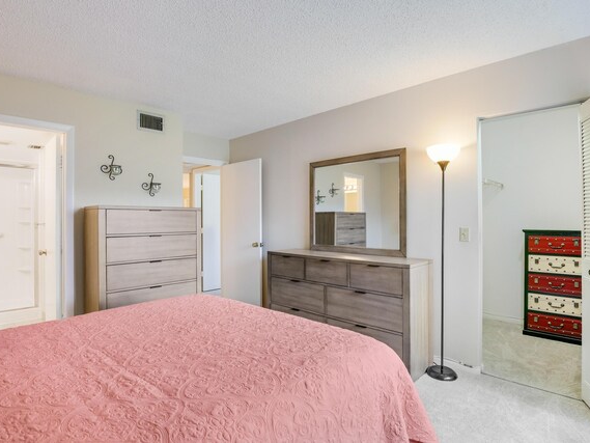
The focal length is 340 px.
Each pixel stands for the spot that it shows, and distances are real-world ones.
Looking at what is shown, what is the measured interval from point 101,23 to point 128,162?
1.60 meters

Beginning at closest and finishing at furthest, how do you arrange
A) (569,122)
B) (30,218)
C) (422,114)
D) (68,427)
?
(68,427)
(422,114)
(569,122)
(30,218)

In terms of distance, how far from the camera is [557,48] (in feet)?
7.64

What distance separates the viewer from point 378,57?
244cm

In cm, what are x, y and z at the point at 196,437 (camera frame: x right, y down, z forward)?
(-24, 53, 83)

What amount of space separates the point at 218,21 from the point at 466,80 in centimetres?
196

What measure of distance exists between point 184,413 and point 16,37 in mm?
2540

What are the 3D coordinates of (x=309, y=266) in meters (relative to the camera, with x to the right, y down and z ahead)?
(0.14, 0.42, 3.22)

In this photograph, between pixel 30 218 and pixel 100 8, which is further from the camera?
pixel 30 218

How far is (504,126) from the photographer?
3.90 metres

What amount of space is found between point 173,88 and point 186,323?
217 centimetres

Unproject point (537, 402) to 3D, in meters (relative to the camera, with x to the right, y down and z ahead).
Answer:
(1.59, 1.18, 2.26)

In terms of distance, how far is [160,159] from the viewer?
11.8 ft

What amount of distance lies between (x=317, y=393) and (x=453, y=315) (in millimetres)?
2090

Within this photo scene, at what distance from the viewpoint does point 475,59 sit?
8.24ft

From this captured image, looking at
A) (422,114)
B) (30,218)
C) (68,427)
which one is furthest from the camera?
(30,218)

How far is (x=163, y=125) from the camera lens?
141 inches

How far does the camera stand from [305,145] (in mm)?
3905

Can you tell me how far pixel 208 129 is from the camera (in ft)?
14.1

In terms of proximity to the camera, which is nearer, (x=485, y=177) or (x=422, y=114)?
(x=422, y=114)

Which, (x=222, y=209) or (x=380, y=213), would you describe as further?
(x=222, y=209)

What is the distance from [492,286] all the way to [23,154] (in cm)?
590

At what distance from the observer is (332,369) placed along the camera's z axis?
1213 millimetres
